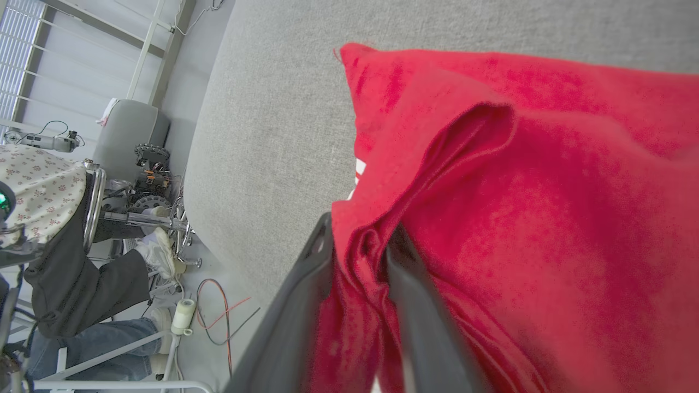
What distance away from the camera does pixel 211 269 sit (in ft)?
3.732

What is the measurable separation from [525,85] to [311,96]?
0.483ft

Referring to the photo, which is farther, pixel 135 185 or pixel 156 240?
pixel 135 185

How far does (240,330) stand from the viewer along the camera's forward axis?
0.893 metres

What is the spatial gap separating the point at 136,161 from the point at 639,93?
2040 mm

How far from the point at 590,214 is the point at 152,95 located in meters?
2.472

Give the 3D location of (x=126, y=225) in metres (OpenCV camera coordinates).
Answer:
(-0.887, 0.125, 1.053)

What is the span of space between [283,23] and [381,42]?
143mm

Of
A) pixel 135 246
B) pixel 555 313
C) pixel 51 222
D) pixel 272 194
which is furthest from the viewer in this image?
pixel 135 246

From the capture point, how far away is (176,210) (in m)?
1.208

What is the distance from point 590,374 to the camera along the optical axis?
76 millimetres

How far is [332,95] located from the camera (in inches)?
7.37

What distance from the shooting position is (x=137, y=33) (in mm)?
1765

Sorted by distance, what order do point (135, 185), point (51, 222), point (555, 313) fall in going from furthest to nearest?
point (135, 185)
point (51, 222)
point (555, 313)

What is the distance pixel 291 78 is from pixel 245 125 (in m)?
0.087

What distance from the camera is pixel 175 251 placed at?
1.159 m

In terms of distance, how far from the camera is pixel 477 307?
92mm

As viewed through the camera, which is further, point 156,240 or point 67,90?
point 67,90

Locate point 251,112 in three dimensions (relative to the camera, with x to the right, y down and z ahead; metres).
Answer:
(-0.100, -0.085, 0.278)

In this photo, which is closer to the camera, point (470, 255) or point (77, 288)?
point (470, 255)

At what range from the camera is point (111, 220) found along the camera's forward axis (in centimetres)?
101.3

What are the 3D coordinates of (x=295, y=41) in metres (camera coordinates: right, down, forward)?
(-0.046, -0.134, 0.233)

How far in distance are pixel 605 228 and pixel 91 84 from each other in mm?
2532
